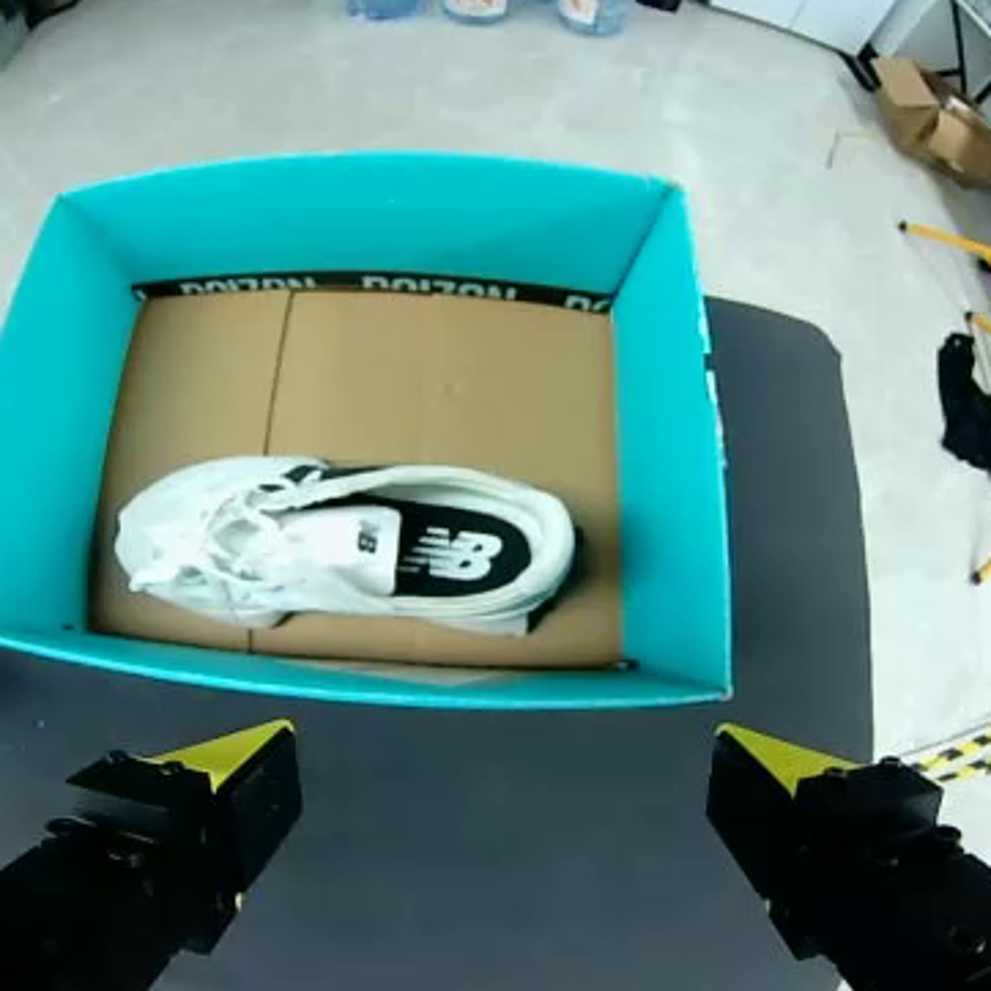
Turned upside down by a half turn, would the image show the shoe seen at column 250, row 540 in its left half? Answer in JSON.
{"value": "no"}

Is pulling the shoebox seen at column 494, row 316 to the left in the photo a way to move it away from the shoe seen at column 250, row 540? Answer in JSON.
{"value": "no"}

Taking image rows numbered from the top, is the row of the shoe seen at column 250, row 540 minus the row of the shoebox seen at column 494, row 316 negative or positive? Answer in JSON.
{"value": "positive"}

